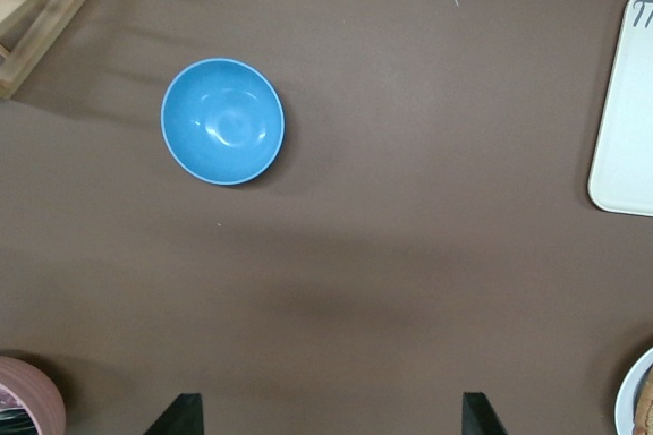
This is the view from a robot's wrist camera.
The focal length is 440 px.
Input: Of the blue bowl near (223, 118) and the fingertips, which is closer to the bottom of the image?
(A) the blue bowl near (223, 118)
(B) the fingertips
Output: B
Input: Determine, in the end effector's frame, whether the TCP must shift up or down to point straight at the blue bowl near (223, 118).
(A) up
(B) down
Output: A
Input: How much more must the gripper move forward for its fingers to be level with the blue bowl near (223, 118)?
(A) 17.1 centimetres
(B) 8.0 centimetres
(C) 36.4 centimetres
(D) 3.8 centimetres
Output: C
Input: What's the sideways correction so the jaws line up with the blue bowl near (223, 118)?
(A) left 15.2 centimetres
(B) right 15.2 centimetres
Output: A
